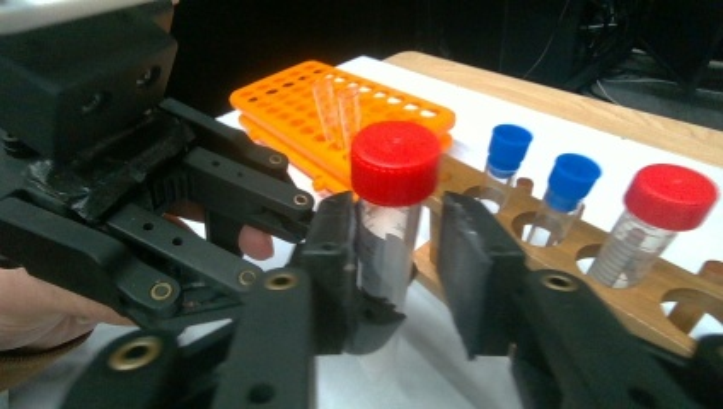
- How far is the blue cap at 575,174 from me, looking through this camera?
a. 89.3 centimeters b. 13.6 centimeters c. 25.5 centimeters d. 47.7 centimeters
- b
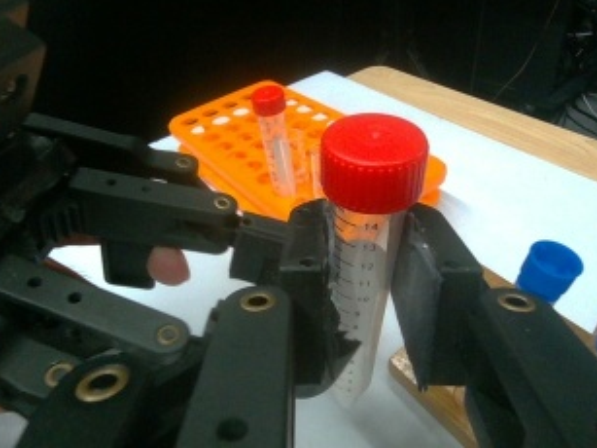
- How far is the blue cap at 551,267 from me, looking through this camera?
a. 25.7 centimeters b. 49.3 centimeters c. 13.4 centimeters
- c
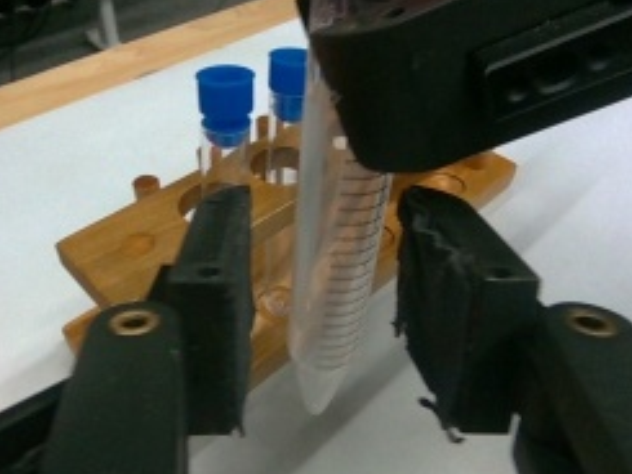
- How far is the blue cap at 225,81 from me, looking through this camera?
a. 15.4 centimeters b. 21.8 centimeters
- a
